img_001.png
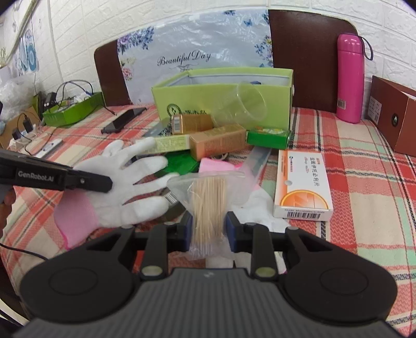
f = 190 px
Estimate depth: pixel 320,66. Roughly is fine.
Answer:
14 inches
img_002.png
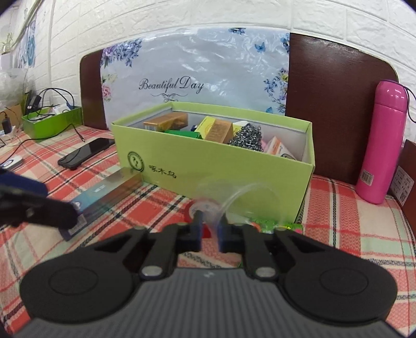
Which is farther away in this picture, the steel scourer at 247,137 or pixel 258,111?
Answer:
Pixel 258,111
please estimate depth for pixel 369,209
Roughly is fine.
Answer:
9 inches
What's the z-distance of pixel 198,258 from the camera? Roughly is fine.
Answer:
7 inches
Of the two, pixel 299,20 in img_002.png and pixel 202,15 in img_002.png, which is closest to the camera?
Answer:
Pixel 299,20 in img_002.png
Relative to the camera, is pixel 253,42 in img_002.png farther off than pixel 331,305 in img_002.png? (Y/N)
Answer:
Y
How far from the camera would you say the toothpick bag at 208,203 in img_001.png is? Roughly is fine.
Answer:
5 inches
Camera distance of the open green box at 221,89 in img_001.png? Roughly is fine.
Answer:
12 inches
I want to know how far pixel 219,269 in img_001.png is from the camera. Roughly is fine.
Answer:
2 inches
